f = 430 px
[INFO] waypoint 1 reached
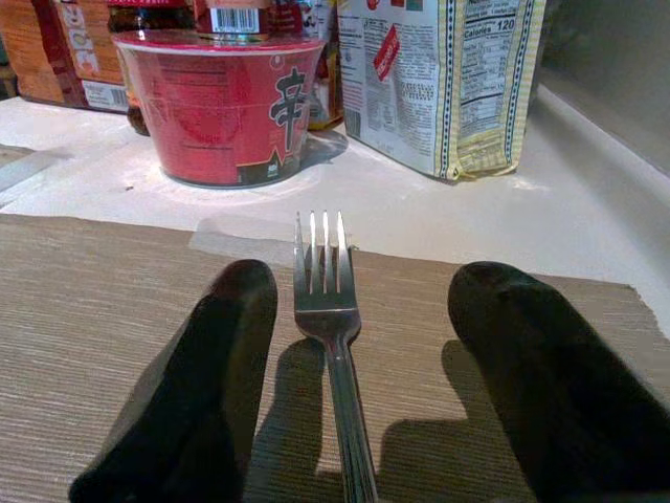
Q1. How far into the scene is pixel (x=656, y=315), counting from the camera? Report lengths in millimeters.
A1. 170 mm

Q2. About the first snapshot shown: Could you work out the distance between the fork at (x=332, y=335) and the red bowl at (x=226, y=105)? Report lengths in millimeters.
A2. 159 mm

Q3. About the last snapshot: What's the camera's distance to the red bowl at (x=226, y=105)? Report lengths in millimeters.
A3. 243 mm

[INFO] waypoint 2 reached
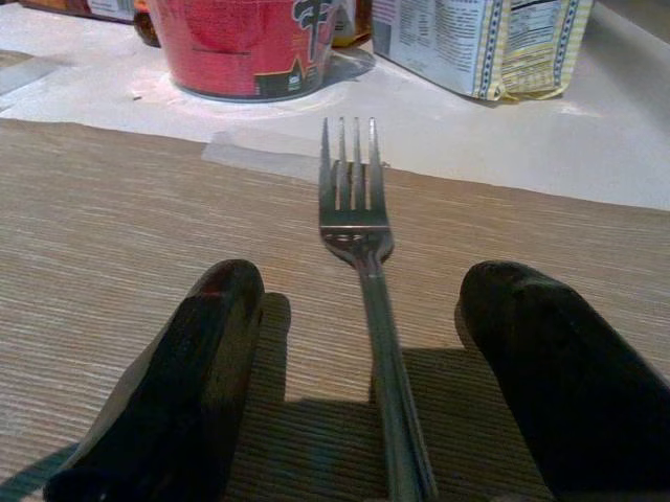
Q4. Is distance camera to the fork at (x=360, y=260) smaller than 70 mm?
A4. No

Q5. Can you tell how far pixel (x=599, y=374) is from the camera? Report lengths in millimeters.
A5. 62 mm

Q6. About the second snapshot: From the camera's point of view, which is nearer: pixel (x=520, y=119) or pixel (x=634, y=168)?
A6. Pixel (x=634, y=168)

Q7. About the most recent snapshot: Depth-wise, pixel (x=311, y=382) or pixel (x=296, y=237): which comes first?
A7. Pixel (x=311, y=382)

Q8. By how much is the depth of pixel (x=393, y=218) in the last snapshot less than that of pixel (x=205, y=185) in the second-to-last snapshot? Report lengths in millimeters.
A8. 116 mm

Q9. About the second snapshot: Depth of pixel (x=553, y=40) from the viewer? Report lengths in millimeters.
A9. 258 mm

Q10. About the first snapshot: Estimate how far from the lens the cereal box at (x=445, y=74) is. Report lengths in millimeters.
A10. 259 mm

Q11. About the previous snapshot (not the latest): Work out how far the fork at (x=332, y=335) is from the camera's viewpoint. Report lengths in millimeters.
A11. 150 mm

